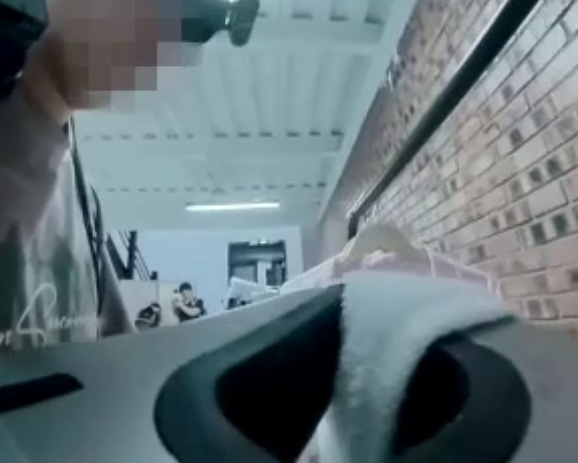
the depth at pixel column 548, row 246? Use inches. 22.1
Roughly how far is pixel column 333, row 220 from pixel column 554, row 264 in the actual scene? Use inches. 116.7
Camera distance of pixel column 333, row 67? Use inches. 78.9
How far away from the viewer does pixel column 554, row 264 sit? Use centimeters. 54.7
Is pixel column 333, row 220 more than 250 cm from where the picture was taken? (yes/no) yes
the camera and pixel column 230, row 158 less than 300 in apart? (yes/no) yes
